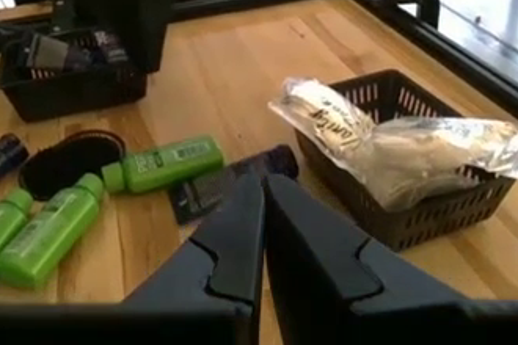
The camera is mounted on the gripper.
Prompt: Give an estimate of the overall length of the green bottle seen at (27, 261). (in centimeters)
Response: 9.8 centimeters

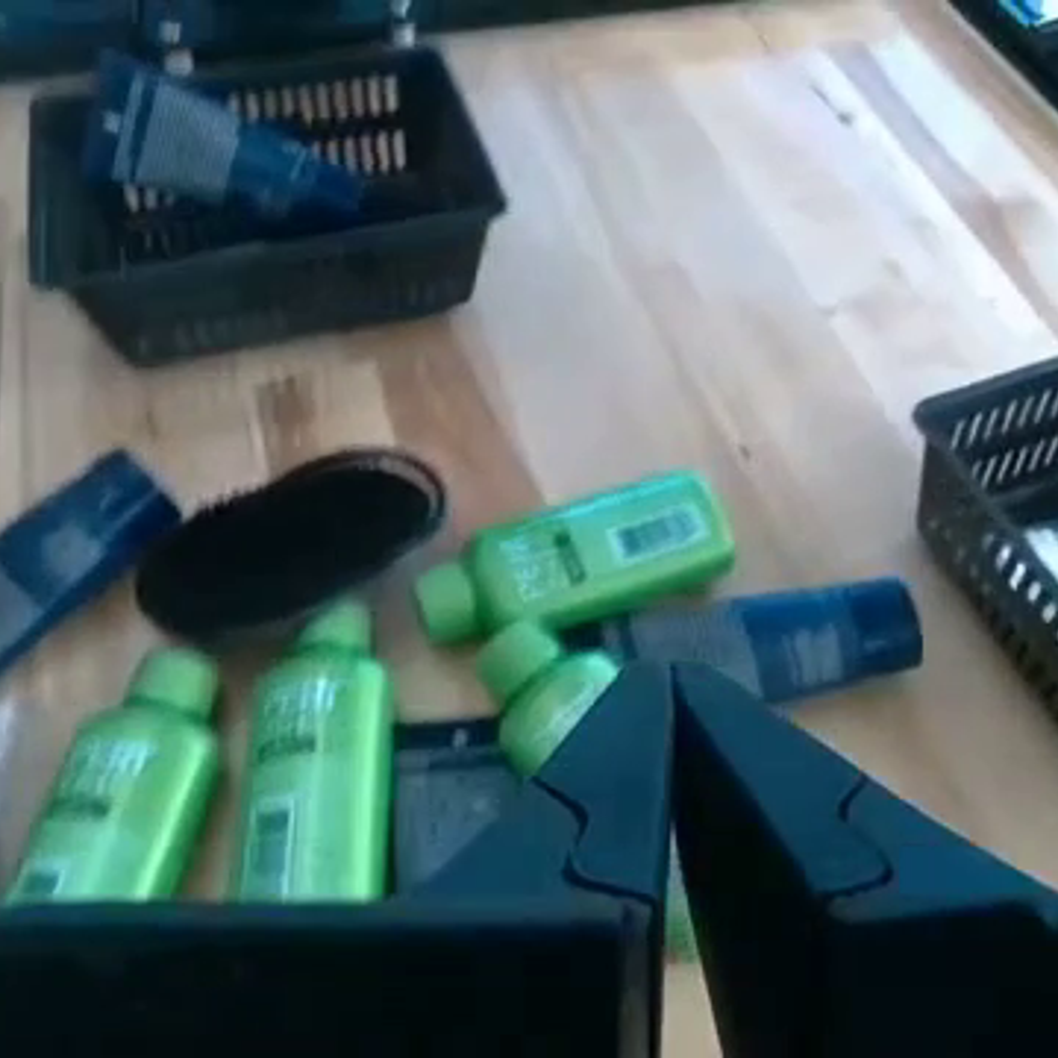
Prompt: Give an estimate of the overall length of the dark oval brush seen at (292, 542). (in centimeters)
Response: 9.6 centimeters

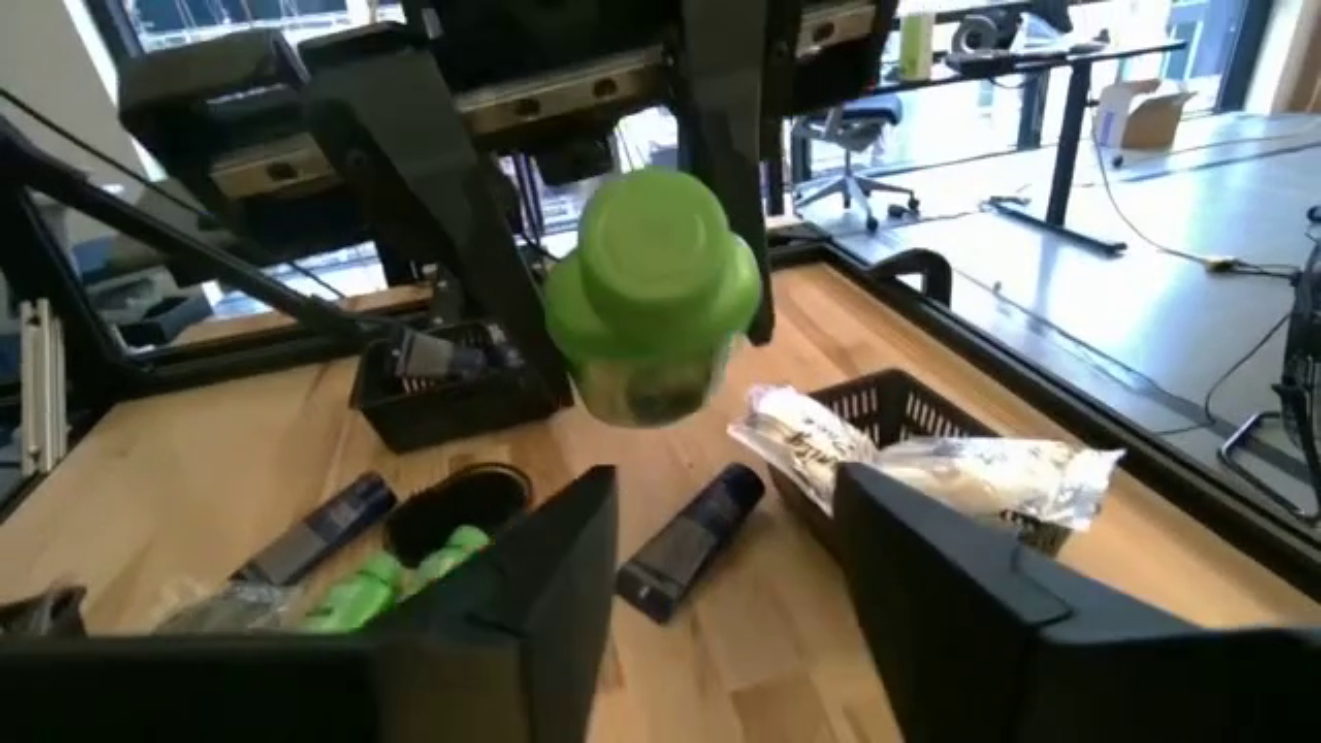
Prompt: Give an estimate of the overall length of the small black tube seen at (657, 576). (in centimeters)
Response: 9.9 centimeters

